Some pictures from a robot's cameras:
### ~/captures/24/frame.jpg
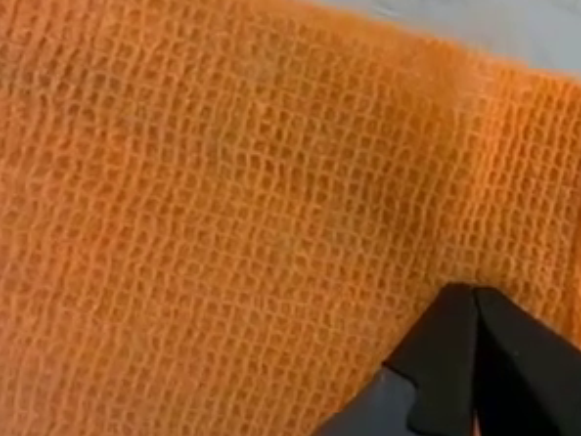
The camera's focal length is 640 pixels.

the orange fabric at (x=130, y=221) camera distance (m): 0.111
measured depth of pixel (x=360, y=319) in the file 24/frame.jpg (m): 0.109
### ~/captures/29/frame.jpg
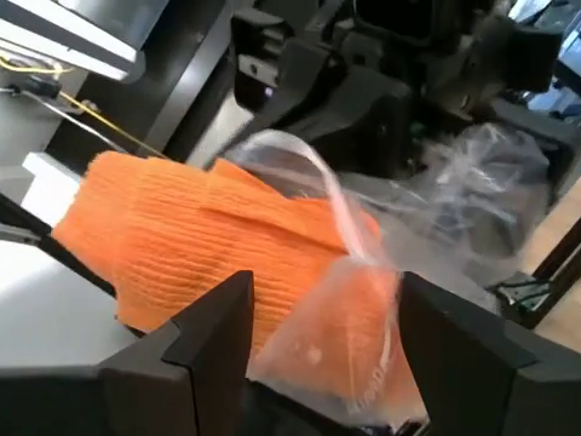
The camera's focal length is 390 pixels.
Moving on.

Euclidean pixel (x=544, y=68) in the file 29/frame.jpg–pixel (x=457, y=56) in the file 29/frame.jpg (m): 0.085
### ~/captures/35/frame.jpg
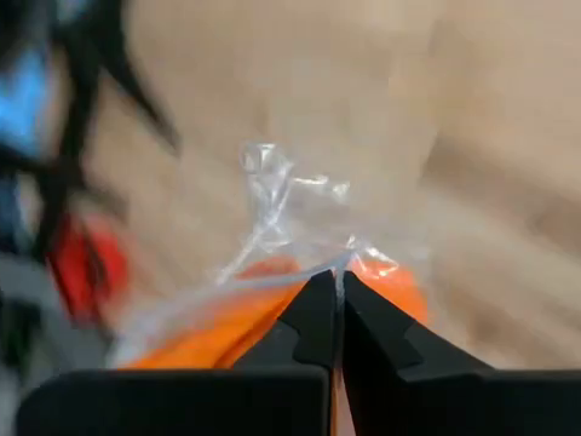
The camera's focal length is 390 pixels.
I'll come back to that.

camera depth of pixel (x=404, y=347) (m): 0.065
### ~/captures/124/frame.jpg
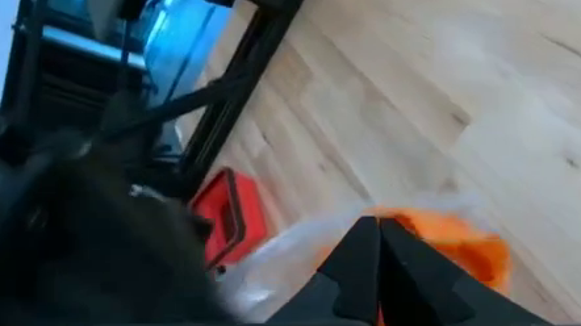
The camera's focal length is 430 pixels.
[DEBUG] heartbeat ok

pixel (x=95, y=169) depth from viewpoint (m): 0.129
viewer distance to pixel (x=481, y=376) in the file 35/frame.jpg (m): 0.036
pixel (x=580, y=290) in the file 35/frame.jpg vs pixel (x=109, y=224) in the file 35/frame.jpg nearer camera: pixel (x=580, y=290) in the file 35/frame.jpg
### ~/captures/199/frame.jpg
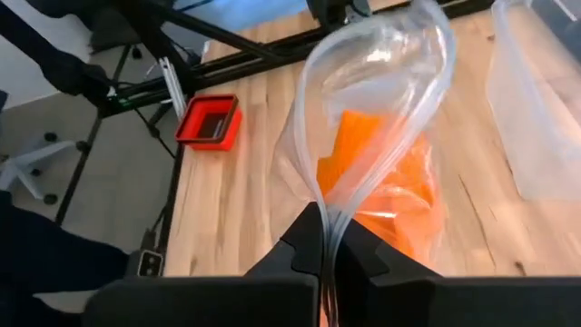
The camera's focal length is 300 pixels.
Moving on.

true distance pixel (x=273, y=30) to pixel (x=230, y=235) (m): 0.532
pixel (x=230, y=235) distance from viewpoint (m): 0.493
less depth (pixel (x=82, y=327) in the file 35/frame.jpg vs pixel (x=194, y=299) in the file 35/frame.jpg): pixel (x=194, y=299) in the file 35/frame.jpg
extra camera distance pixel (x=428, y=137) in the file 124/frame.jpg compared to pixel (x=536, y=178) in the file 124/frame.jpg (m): 0.088
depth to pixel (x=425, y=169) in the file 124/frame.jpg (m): 0.401
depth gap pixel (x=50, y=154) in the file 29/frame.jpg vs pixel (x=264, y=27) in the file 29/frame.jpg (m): 2.731
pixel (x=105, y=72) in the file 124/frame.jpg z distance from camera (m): 2.944
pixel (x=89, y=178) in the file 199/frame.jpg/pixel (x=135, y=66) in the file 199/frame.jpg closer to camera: pixel (x=89, y=178) in the file 199/frame.jpg
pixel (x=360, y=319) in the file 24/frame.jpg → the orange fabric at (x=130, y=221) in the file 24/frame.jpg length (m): 0.041
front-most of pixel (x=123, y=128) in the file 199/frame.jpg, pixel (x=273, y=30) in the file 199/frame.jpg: pixel (x=273, y=30) in the file 199/frame.jpg
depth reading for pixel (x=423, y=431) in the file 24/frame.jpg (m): 0.060
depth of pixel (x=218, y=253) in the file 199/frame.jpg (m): 0.483
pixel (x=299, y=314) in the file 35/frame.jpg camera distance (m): 0.078
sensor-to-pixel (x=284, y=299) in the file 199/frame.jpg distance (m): 0.036
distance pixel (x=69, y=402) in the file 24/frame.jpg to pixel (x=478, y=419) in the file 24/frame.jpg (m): 0.069
